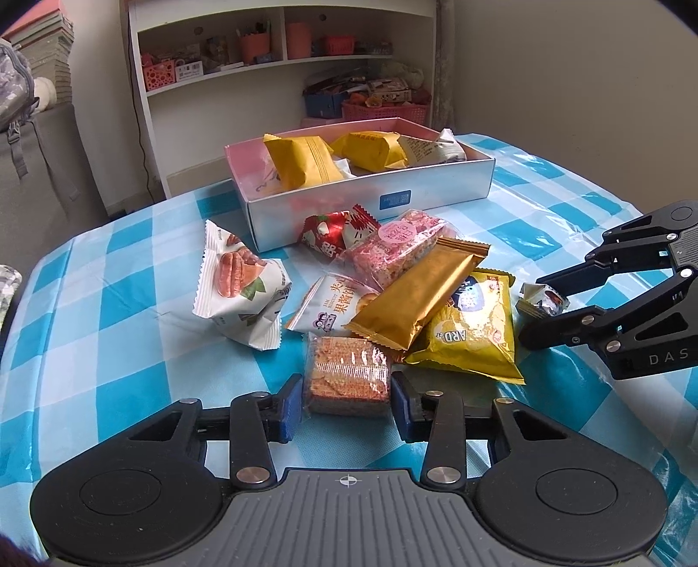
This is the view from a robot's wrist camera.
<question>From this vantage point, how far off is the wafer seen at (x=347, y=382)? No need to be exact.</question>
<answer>Around 5 inches</answer>
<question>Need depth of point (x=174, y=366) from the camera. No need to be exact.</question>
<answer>Around 7 inches</answer>
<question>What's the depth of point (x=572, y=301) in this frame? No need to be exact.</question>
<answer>Around 8 inches</answer>
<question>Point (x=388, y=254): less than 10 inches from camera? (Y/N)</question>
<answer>Y</answer>
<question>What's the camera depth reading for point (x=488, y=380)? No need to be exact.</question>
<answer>Around 7 inches</answer>
